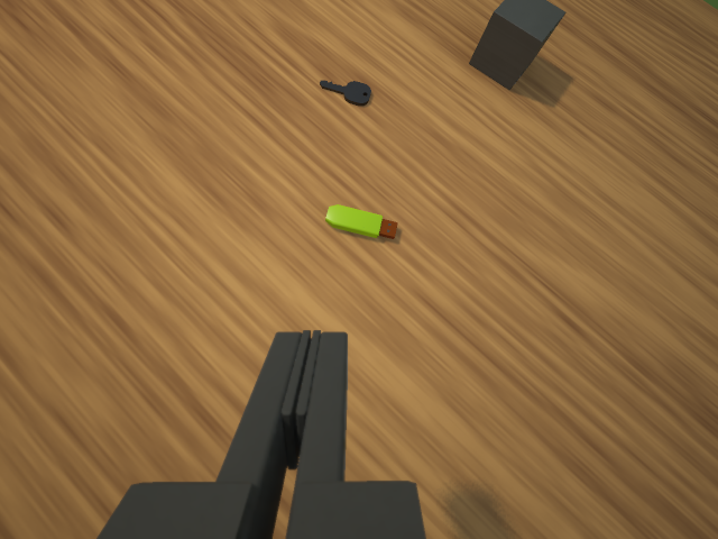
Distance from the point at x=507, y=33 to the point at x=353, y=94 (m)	0.13
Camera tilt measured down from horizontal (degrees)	72
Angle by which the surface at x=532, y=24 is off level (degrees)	0
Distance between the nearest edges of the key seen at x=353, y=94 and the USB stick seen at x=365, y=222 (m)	0.10
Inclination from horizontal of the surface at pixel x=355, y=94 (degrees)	1
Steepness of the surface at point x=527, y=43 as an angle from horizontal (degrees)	90
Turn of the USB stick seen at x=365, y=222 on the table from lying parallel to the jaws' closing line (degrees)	12
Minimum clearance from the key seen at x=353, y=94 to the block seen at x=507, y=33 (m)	0.10
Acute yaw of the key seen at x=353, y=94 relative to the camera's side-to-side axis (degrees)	15
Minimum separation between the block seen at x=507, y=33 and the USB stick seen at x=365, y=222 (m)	0.18
